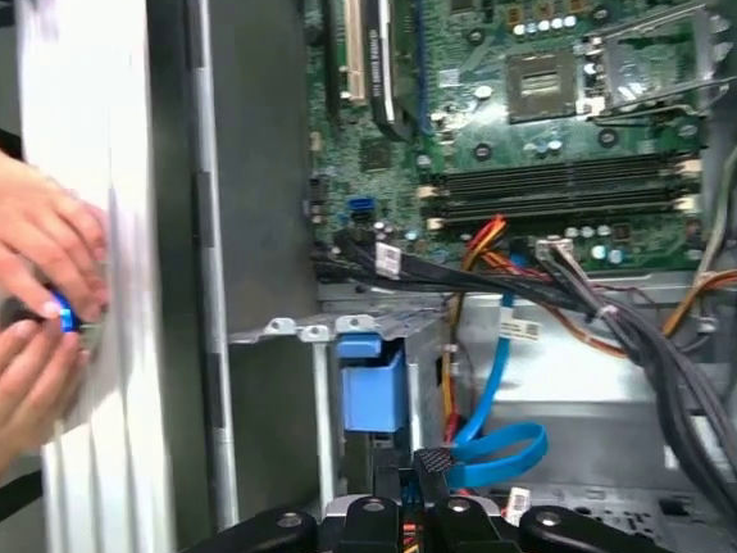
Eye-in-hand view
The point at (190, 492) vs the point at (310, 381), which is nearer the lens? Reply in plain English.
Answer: The point at (190, 492) is the nearer one.
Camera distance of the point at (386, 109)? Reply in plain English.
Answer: Around 0.276 m.
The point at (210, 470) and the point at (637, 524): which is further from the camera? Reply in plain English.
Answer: The farther one is the point at (637, 524).
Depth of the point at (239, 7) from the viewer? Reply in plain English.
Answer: The camera is 0.261 m from the point at (239, 7).
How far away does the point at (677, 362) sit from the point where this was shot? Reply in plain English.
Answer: I'd estimate 0.230 m.
